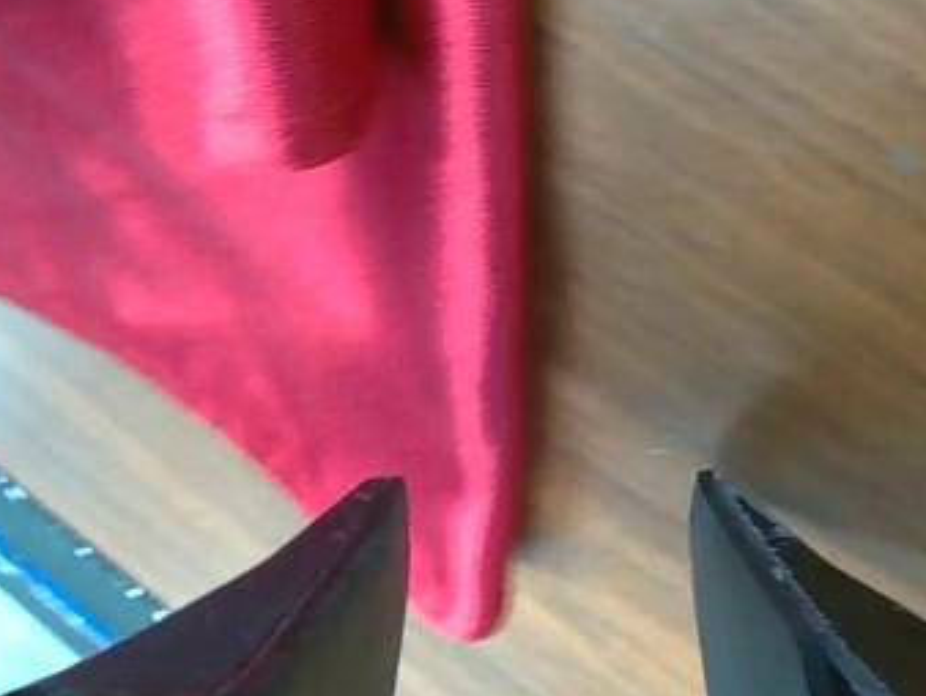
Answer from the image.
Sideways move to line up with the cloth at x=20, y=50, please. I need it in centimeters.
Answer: 9.3 cm left
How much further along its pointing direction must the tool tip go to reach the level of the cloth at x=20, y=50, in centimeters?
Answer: ~8.1 cm
